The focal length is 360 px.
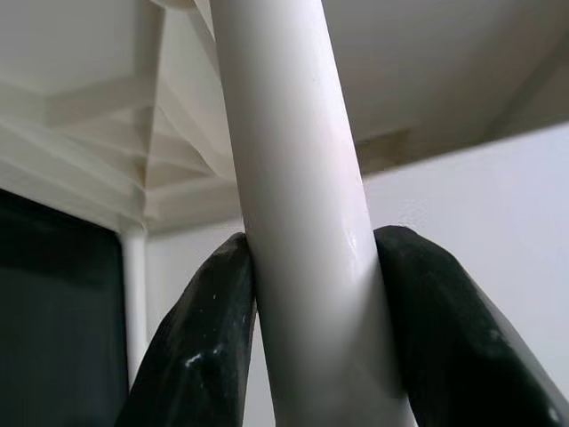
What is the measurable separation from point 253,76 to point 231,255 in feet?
0.137

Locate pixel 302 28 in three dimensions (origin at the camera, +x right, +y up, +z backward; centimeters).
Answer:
(0.5, 4.3, -8.5)

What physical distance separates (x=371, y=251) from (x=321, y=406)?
0.033 metres

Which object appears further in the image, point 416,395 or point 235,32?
point 235,32

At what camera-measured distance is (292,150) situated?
0.080m

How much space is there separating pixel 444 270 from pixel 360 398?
2.9 centimetres

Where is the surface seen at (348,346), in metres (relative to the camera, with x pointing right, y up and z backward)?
(0.013, -0.027, -0.070)

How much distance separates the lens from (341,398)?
0.069 metres

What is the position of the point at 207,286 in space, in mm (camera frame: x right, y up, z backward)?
(-15, -15, -70)

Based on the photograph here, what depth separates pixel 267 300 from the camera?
3.15 inches

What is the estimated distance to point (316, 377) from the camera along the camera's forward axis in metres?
0.071

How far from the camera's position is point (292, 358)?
0.074m

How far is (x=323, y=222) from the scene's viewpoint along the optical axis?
7.7 cm

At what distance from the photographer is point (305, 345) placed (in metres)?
0.072

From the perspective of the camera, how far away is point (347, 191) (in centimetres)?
8.1

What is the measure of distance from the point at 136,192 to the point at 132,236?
13.8 cm

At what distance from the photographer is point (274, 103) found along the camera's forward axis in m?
0.082

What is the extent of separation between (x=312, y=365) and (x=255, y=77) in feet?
0.210

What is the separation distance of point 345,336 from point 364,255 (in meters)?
0.017
